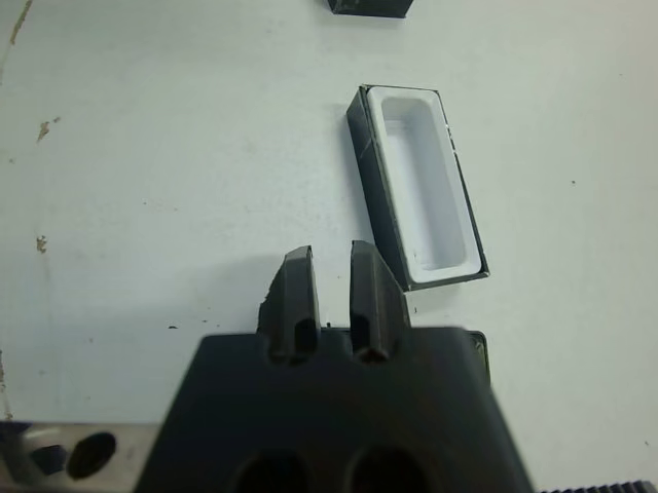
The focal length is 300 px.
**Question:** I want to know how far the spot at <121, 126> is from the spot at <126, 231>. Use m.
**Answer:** Approx. 0.048 m.

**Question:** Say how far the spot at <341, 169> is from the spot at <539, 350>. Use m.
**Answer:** Approx. 0.154 m.

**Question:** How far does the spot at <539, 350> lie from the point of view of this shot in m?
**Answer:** Approx. 0.177 m.

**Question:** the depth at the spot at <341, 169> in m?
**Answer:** Approx. 0.162 m.

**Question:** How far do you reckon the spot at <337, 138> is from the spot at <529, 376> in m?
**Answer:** Approx. 0.170 m.

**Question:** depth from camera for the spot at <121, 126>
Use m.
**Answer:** Approx. 0.132 m.

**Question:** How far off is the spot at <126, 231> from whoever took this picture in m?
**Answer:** Approx. 0.123 m.

